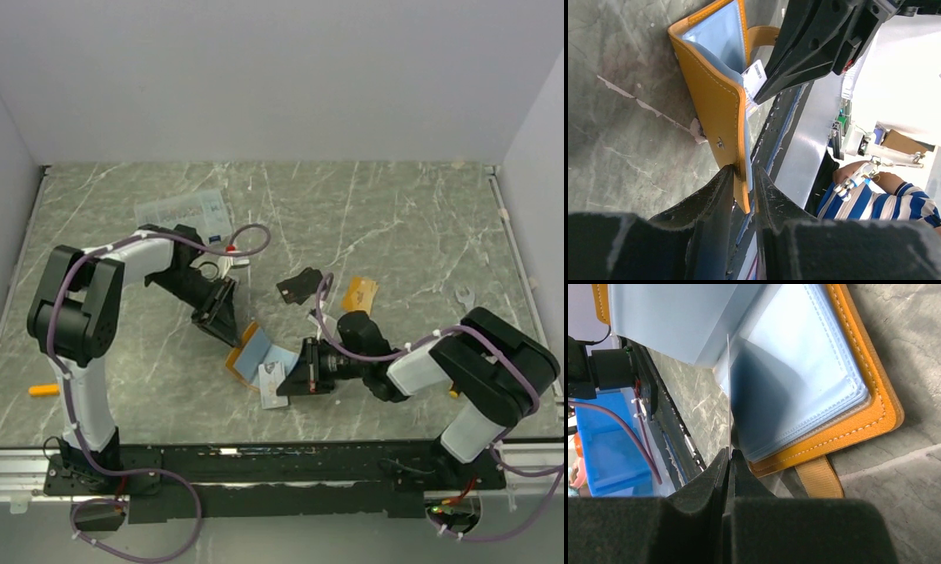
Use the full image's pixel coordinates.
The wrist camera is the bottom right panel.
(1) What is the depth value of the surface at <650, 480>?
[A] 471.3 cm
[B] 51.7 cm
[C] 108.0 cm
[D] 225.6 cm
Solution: B
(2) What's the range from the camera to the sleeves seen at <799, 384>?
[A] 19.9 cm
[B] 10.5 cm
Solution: B
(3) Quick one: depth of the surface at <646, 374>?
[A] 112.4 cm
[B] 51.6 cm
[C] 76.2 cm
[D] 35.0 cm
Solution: D
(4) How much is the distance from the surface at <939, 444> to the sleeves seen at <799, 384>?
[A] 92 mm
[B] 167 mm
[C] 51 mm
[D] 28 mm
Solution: C
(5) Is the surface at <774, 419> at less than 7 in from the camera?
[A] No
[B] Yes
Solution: B
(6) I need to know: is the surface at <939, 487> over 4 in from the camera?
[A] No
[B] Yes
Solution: A
